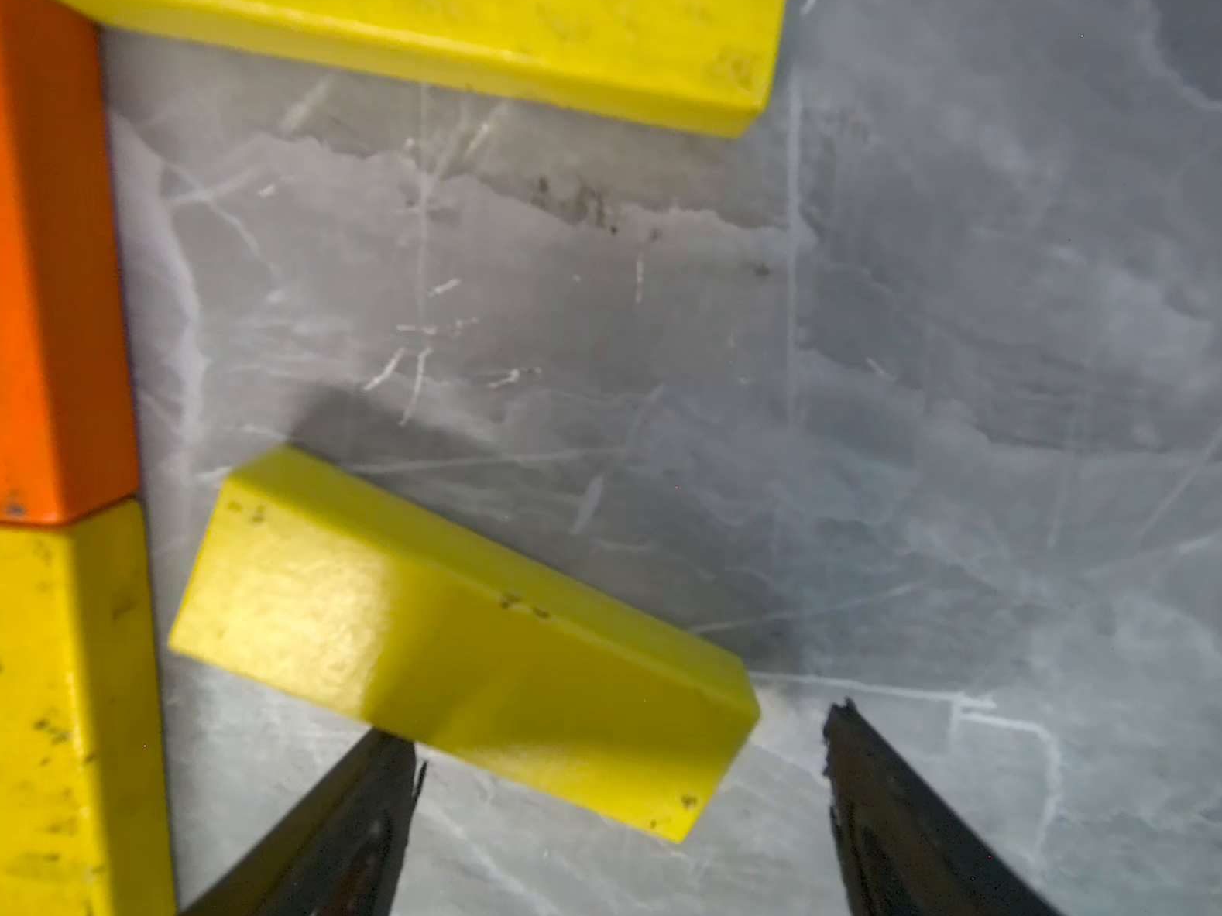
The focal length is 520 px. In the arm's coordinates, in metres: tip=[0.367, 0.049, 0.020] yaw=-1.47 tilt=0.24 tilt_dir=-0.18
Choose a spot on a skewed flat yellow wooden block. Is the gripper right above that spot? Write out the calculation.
Skewed flat yellow wooden block: pixel (459, 632)
Where the gripper would land: (625, 741)
Gap right in the picture ≈ -0.026 m
Gap up in the picture ≈ 0.027 m
Picture right, in the arm's axes = (cos(yaw), sin(yaw)) = (cos(-1.47), sin(-1.47)) = (0.101, -0.995)
Picture up, in the arm's axes = (-sin(yaw), cos(yaw)) = (0.995, 0.101)
Move = gap right × picture right + gap up × picture up = -0.026 × (0.101, -0.995) + 0.027 × (0.995, 0.101) = (0.024, 0.029) m
New position = tip + move = (0.367, 0.049) + (0.024, 0.029) = (0.391, 0.078) m
Distance to move = √(0.024² + 0.029²) = 0.038 m
Lined up (within 0.02 m)? 0.038 ≥ 0.02, so no
